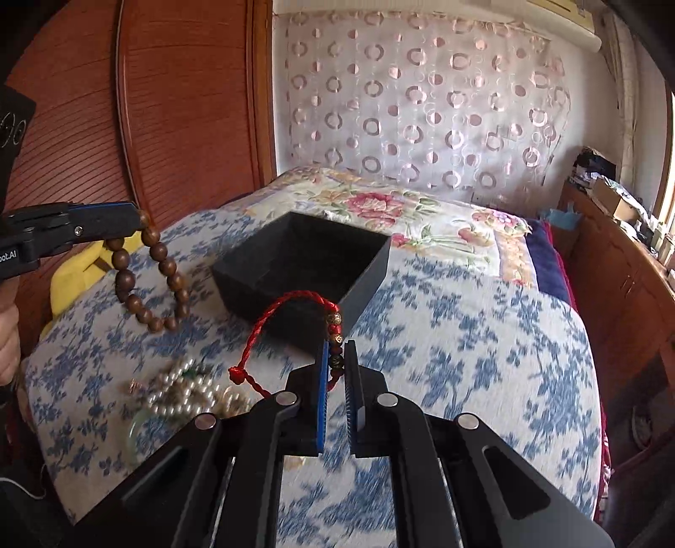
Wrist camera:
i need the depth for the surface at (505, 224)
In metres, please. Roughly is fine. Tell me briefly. The depth of the surface at (505, 224) is 1.04 metres.
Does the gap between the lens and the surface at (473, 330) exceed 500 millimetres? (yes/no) No.
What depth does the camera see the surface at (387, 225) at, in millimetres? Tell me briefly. The surface at (387, 225) appears at a camera distance of 994 millimetres.
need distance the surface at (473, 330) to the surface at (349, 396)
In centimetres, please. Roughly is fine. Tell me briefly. As the crow flies, the surface at (473, 330) to the surface at (349, 396) is 20 centimetres.
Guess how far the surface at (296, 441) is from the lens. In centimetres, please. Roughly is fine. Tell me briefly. The distance between the lens and the surface at (296, 441) is 7 centimetres.
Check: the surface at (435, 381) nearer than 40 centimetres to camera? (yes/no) Yes.
